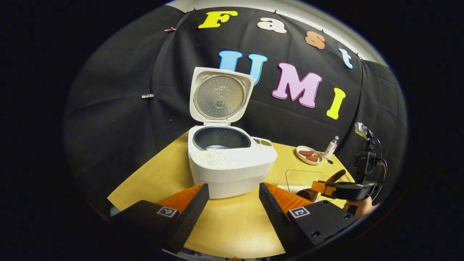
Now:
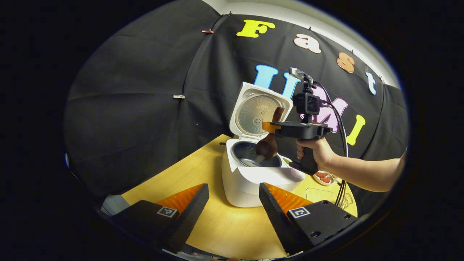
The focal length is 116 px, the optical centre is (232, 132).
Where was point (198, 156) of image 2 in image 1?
[170, 150]
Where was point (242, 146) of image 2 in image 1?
[208, 133]
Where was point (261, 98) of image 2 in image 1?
[217, 79]
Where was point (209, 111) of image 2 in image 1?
[179, 105]
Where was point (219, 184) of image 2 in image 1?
[189, 175]
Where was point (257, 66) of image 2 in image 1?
[220, 53]
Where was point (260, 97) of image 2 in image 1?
[215, 78]
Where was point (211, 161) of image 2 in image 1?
[182, 153]
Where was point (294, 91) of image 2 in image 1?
[261, 71]
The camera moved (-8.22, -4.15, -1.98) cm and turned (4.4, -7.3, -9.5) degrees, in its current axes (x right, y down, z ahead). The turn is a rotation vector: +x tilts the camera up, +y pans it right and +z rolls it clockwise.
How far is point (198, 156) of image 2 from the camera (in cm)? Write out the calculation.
Match in image 1: (170, 150)
Lens distortion: too large to triangulate
Depth by eye ≈ 54.8 cm
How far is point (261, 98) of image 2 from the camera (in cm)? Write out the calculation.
Match in image 1: (217, 79)
Lens distortion: too large to triangulate
Depth by eye ≈ 41.5 cm
